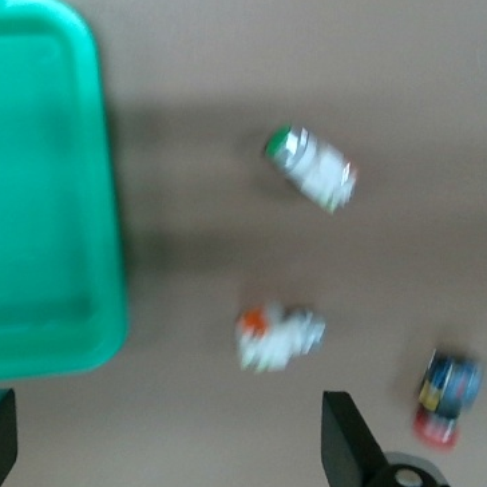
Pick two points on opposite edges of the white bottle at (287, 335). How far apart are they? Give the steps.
Physical size ~ 7.3 cm
Edge pixels: (236, 340), (324, 332)
Size in pixels = sqrt((324 - 236)**2 + (340 - 332)**2) = 88 px
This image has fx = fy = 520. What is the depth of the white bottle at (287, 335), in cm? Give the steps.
Depth = focal length * physical size / size in pixels = 520 * 7.3 / 88 = 43.1 cm
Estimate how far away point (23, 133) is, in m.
0.359
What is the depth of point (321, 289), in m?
0.429
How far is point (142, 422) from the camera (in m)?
0.452
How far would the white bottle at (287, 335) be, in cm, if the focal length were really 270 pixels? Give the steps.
Depth = focal length * physical size / size in pixels = 270 * 7.3 / 88 = 22.4 cm
